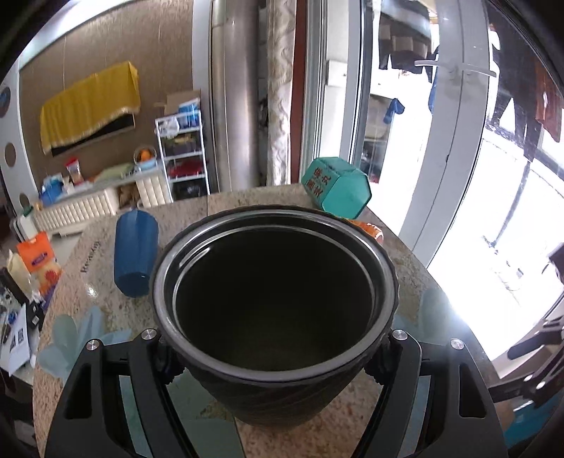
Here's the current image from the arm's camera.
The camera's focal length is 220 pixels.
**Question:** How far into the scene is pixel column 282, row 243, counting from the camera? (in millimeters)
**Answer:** 106 mm.

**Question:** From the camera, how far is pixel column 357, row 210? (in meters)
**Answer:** Pixel column 357, row 210 sits about 0.371 m away.

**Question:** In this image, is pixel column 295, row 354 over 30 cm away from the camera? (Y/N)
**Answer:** N

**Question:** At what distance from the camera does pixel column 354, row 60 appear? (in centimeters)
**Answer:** 67.6 cm from the camera.

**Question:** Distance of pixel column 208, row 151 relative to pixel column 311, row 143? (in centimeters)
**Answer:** About 76.0 cm apart.

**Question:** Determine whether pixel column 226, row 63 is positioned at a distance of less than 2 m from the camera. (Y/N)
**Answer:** Y

